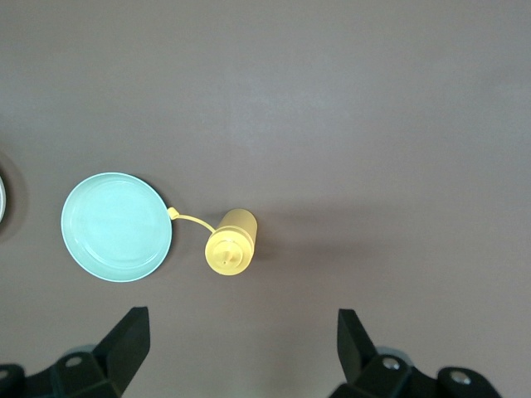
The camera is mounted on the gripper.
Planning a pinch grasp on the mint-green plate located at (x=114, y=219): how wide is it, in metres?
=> 0.197 metres
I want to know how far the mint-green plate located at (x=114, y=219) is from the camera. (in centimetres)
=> 57.7 centimetres
